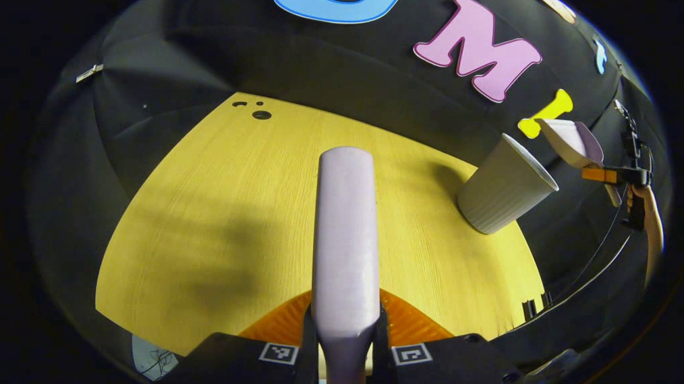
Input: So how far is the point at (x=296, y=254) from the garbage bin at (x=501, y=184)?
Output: 39.3 cm
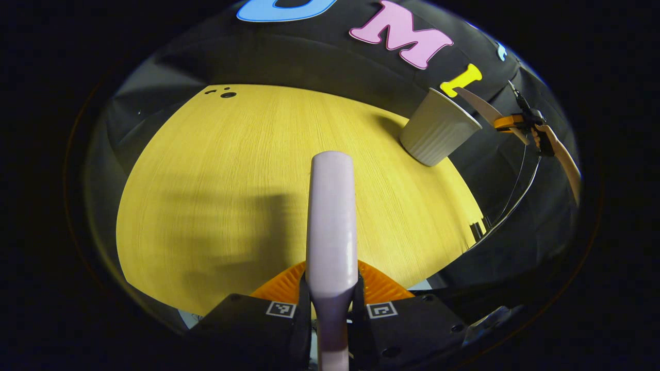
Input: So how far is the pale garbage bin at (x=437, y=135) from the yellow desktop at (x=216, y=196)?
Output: 47.6 cm
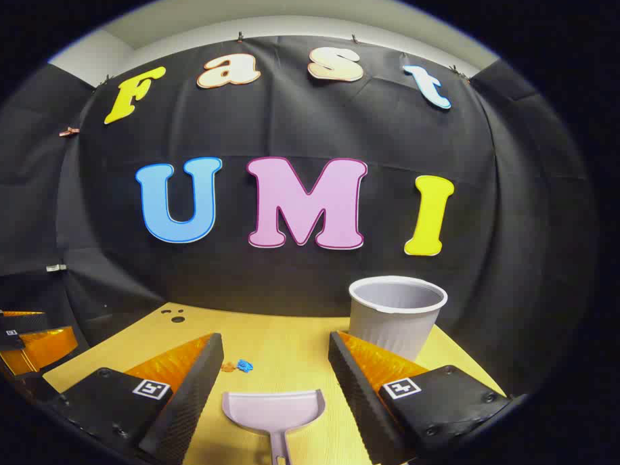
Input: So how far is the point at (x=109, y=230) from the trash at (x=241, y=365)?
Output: 74.6 cm
